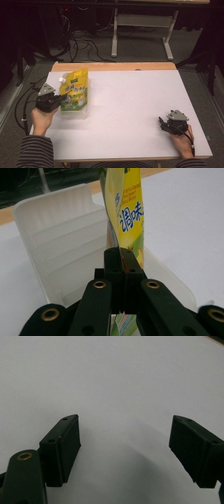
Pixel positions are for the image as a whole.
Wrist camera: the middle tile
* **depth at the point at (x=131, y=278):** 8.2 cm
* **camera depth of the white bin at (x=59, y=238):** 24.7 cm
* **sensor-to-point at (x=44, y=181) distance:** 140.5 cm
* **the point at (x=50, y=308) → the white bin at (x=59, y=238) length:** 20.3 cm
